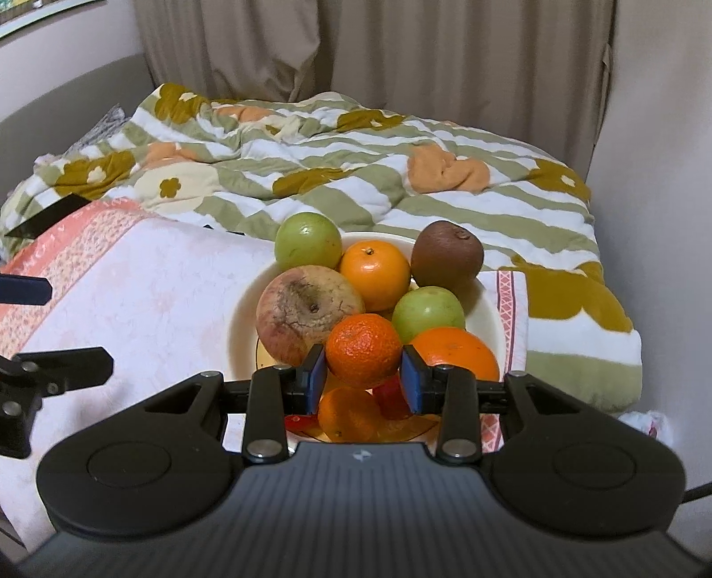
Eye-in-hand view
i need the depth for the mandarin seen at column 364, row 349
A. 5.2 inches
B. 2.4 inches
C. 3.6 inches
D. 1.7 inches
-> A
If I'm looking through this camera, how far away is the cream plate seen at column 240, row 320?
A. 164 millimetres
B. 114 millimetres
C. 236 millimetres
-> C
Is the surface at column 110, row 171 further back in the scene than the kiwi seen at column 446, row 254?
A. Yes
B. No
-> A
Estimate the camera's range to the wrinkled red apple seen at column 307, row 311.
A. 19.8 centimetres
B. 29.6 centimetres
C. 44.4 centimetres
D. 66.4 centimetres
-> A
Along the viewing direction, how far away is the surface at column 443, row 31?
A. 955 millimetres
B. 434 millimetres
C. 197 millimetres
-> A
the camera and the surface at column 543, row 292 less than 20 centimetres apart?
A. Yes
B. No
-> B
